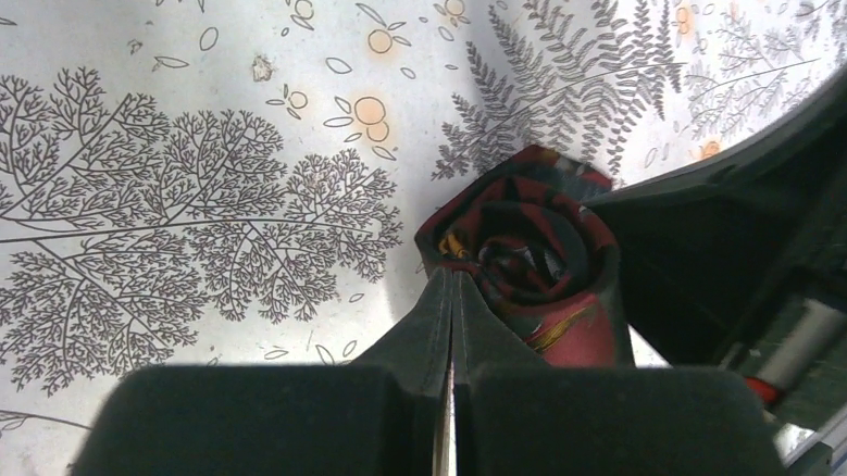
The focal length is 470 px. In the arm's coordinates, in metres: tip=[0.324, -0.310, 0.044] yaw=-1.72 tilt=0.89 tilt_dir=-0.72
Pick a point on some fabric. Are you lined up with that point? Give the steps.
Fabric: pixel (515, 234)
Where the gripper would land, going straight down: (421, 264)
Gap right in the picture ≈ 0.023 m
Gap up in the picture ≈ 0.013 m
Picture right, in the arm's axes = (cos(yaw), sin(yaw)) = (cos(-1.72), sin(-1.72)) = (-0.149, -0.989)
Picture up, in the arm's axes = (-sin(yaw), cos(yaw)) = (0.989, -0.149)
Move = gap right × picture right + gap up × picture up = 0.023 × (-0.149, -0.989) + 0.013 × (0.989, -0.149) = (0.009, -0.025) m
New position = tip + move = (0.324, -0.310) + (0.009, -0.025) = (0.333, -0.335) m
Distance to move = √(0.009² + (-0.025)²) = 0.027 m
Lined up (within 0.02 m)? 0.027 ≥ 0.02, so no
